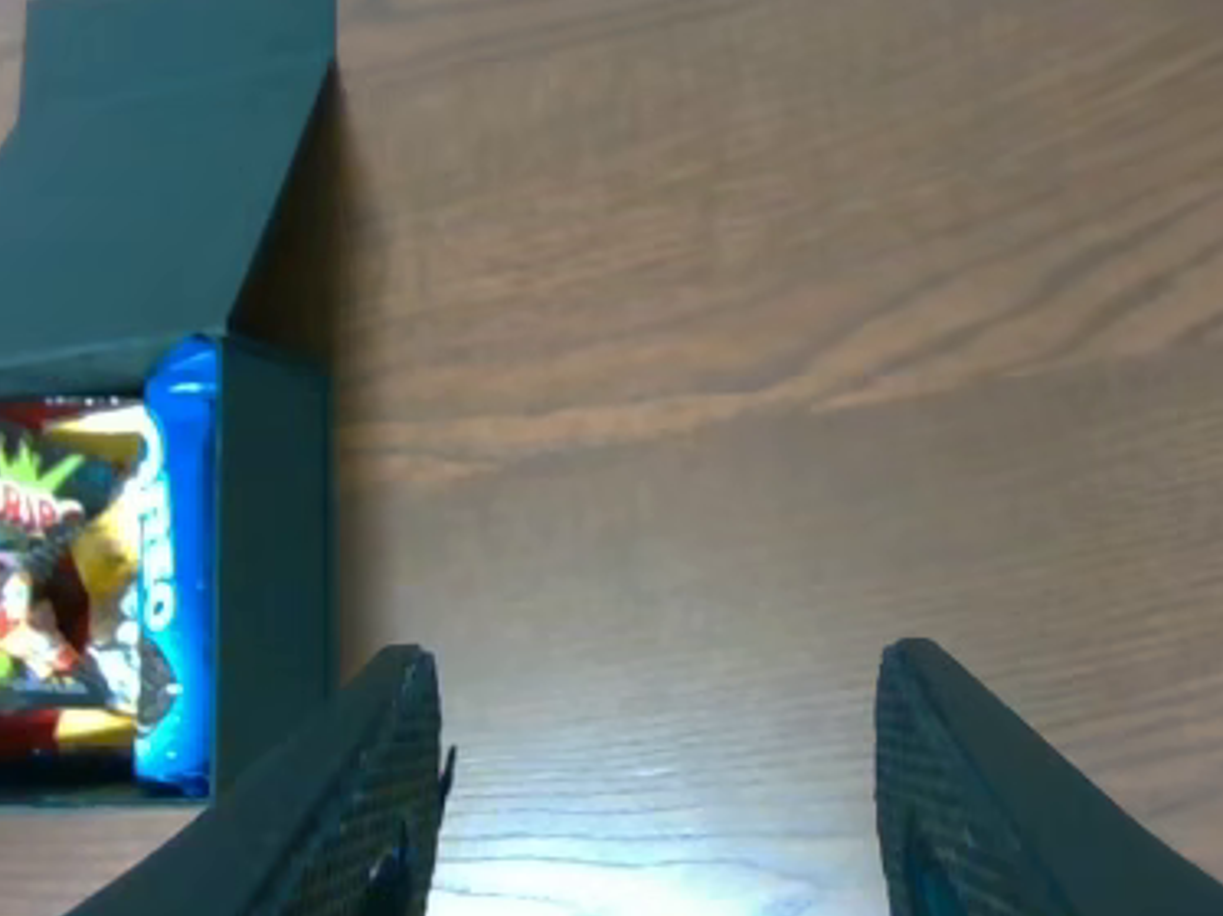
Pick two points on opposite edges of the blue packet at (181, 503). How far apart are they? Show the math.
Actual size ≈ 17.3 cm
Edges: (173, 786), (186, 341)
Size in the image = √((186 − 173)² + (786 − 341)²) = 445 px
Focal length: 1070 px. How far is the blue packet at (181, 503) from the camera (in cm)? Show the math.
Distance from the camera = focal length × actual size ÷ size in the image = 1070 × 17.3 ÷ 445 = 41.6 cm
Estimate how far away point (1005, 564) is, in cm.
40.6
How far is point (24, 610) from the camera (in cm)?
43.8
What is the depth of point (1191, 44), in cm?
42.8
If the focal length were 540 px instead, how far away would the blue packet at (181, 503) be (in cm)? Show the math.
Distance from the camera = focal length × actual size ÷ size in the image = 540 × 17.3 ÷ 445 = 21.0 cm
